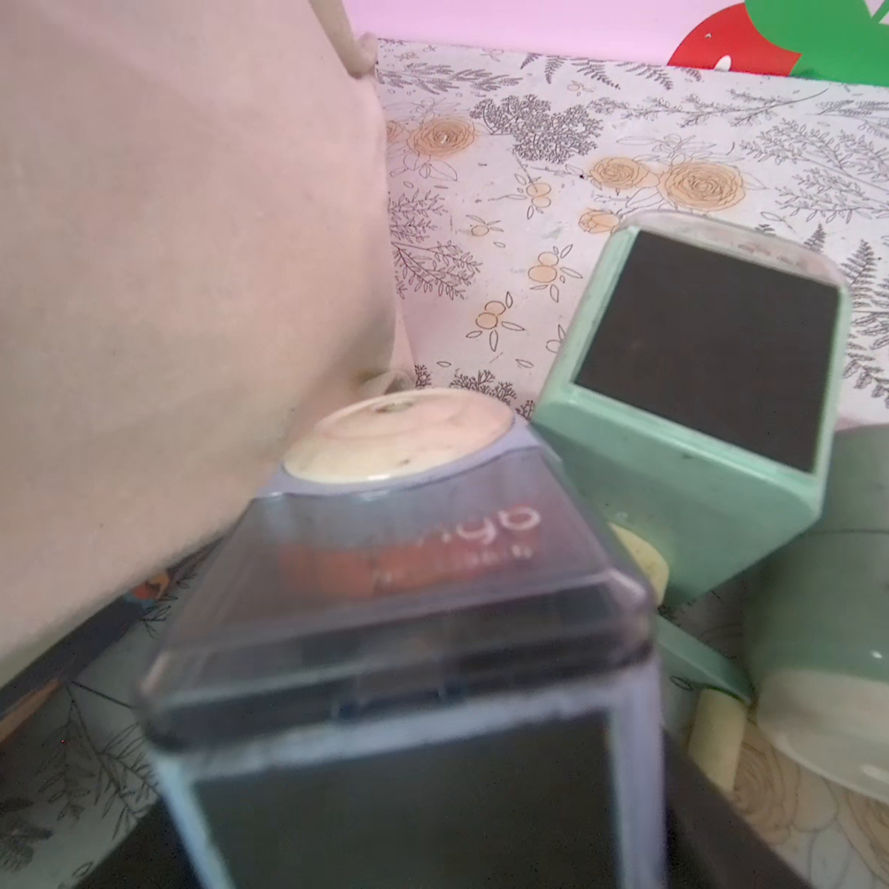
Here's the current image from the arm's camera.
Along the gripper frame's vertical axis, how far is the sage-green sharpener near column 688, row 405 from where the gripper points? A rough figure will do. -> up: 0.05 m
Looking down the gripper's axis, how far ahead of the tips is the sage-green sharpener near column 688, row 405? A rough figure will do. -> 0.03 m
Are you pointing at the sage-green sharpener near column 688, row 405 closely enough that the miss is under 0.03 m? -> nope
